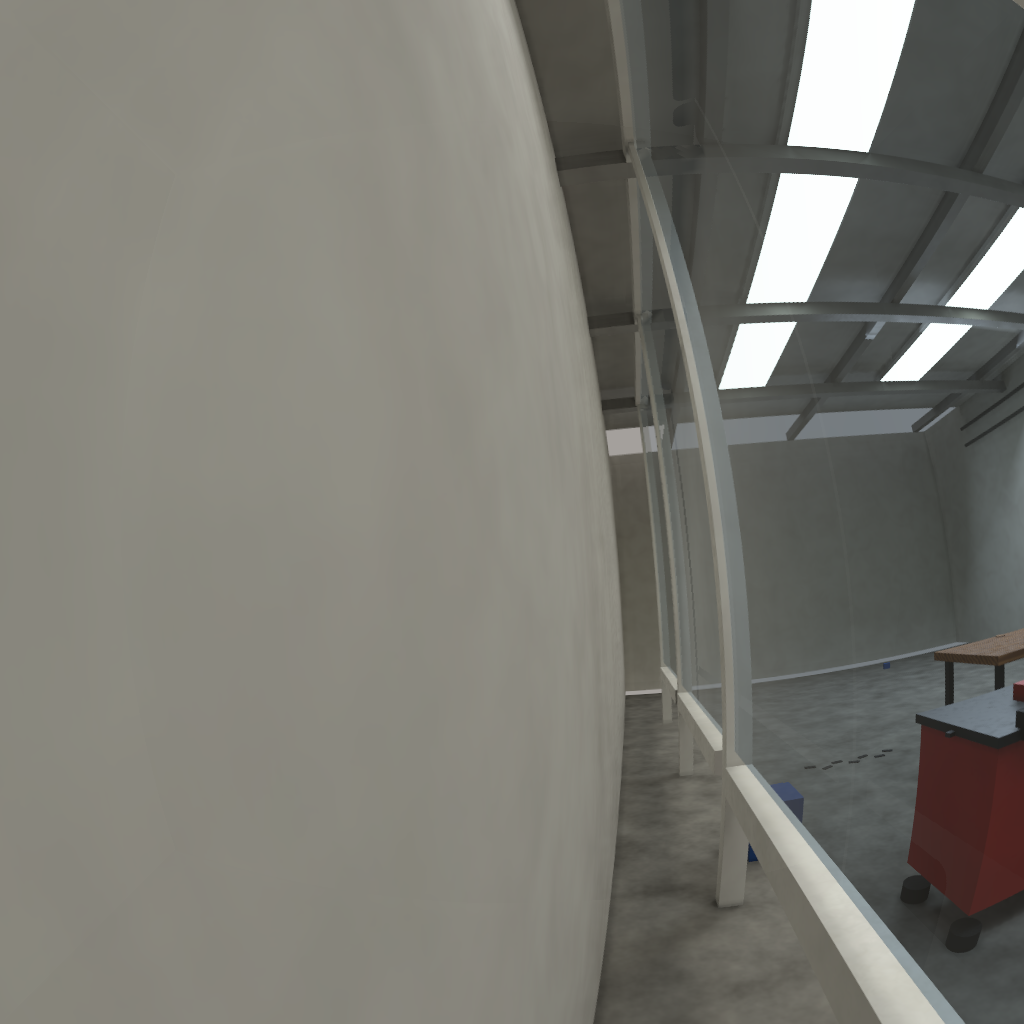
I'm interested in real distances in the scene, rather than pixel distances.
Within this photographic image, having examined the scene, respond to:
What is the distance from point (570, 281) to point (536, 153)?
3.263 ft

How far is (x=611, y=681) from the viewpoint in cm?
262.1

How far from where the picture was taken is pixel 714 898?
175.3 cm

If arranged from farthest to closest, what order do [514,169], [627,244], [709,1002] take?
[627,244]
[709,1002]
[514,169]

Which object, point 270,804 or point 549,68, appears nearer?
point 270,804

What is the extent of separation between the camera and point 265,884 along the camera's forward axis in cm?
10.9

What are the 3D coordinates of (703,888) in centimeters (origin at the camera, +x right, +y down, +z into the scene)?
(96.1, 188.9, 187.1)

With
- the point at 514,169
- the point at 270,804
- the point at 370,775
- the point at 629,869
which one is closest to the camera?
the point at 270,804

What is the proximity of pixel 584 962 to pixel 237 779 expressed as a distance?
4.151 feet

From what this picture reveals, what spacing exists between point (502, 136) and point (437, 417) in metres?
0.708

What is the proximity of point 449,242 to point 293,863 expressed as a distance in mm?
408

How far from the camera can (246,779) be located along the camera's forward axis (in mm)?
116

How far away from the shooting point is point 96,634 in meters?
0.079

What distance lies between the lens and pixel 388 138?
0.802 ft

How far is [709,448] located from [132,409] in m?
2.290

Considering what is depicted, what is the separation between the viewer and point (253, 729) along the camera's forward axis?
0.124 metres

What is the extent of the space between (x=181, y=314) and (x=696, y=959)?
2.332 metres

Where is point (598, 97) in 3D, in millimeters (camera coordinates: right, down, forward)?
(594, -2847, 2557)

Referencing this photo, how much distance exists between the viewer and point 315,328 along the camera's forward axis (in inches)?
6.96

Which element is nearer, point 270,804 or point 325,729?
point 270,804

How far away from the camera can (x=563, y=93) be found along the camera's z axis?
2536 mm

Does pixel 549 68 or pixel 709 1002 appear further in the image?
pixel 549 68

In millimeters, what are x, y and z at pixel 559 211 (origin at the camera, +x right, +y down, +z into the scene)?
(253, -1601, 2317)
